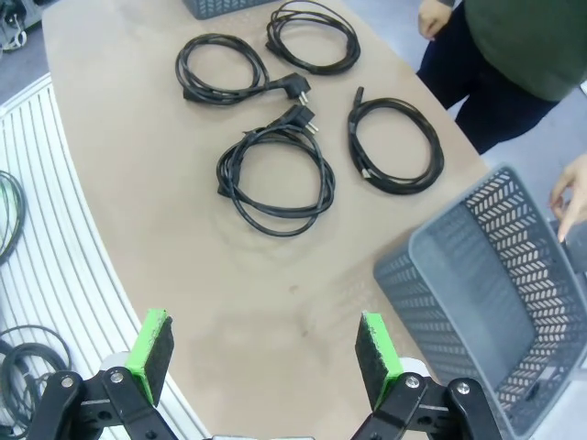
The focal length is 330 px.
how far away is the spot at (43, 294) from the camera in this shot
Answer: About 490mm.
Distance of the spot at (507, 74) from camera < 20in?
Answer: No.
